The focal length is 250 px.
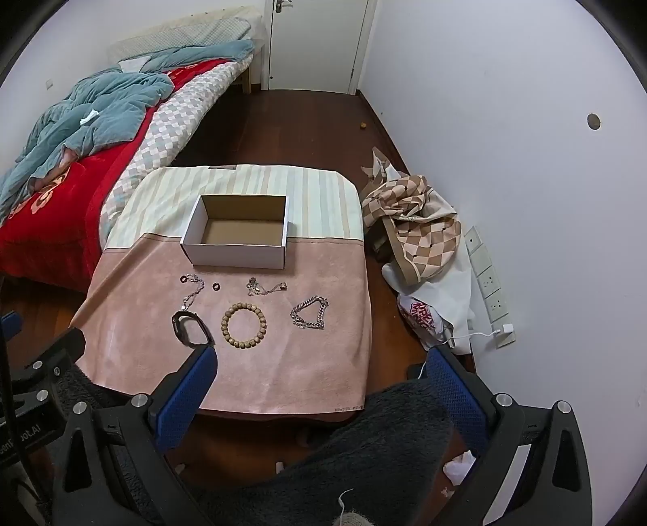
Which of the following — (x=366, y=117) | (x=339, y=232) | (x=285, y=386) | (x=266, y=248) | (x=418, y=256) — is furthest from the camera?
(x=366, y=117)

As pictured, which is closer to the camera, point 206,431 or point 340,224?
point 340,224

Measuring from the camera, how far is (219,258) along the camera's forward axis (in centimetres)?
41.2

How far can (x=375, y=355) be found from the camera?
82.9 centimetres

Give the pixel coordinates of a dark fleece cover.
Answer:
[364,445]

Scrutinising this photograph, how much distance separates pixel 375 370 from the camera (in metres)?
0.80

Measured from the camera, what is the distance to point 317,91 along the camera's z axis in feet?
6.38

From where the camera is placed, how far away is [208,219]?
0.47 meters

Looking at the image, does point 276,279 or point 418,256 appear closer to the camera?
point 276,279

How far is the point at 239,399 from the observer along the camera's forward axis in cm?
32.7

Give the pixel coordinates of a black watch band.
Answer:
(190, 329)

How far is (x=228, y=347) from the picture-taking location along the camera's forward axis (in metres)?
0.36

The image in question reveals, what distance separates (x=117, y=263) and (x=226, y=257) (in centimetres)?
26.6

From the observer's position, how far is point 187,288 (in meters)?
0.40

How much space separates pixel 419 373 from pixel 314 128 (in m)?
1.61

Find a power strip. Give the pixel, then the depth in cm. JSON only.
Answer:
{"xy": [489, 283], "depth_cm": 70.9}

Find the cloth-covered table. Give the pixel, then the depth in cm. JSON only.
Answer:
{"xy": [283, 364], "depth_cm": 36.4}

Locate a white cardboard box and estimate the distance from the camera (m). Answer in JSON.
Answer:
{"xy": [235, 256], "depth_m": 0.411}

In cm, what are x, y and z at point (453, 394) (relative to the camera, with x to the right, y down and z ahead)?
(5.0, 4.5, 7.7)

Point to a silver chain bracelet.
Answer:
[309, 312]

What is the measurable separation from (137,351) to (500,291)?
0.96m

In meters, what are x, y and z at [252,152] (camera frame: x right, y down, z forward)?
(-0.415, -0.731, 1.318)

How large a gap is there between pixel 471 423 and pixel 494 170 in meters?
0.88
